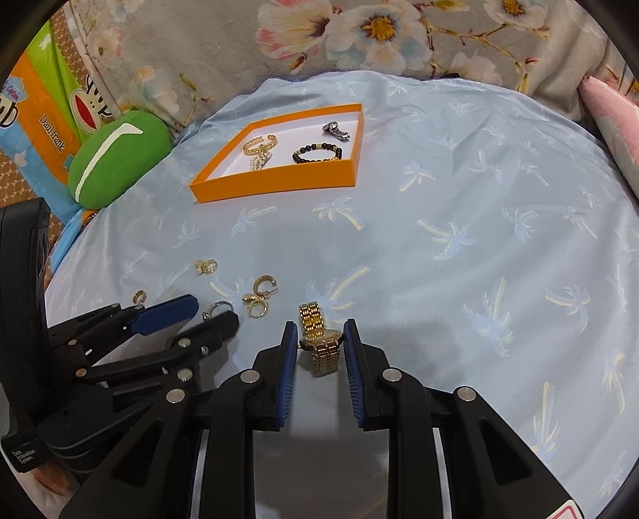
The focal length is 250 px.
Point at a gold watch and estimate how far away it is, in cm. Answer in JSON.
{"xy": [320, 341], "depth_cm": 11.9}
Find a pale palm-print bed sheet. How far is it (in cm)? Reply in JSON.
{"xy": [480, 249], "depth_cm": 15.8}
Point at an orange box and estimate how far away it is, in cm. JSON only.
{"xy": [296, 130], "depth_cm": 37.5}
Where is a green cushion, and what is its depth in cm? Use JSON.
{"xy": [127, 146], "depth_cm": 45.4}
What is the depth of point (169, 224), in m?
0.28
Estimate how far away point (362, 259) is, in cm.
17.8
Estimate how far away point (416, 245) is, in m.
0.17
